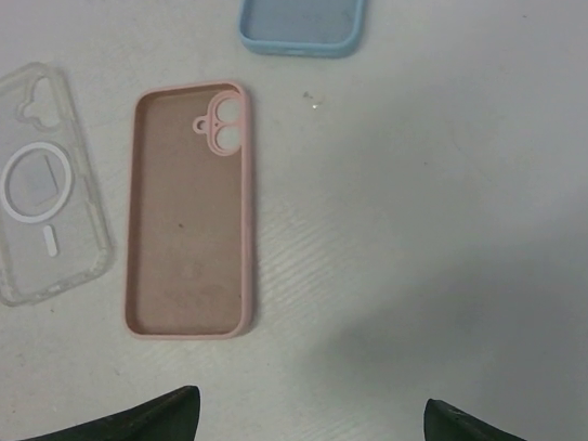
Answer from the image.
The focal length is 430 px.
Operator: What's the distance to the pink case near x=188, y=222 from the camera position?
Robot: Approximately 244 mm.
Operator: Report the depth value at the spot at pixel x=478, y=17.
Robot: Approximately 210 mm.
Operator: How far is the spot at pixel x=270, y=93 from where the picture was taken?
Robot: Approximately 233 mm.
Operator: does the camera sit more than 100 mm from the spot at pixel x=206, y=315
(Y/N)
Robot: Y.
Operator: Depth of the spot at pixel x=121, y=306 from the viewer?
Robot: Approximately 246 mm.
Operator: Distance of the spot at pixel x=356, y=367 from the lens?
Robot: Approximately 224 mm.
Operator: Calculate the distance from the pink case near x=188, y=222 to the spot at pixel x=187, y=61.
Robot: Approximately 93 mm.
Operator: In the actual world, the spot at pixel x=356, y=367 is how far from the spot at pixel x=270, y=93?
Robot: Approximately 154 mm.
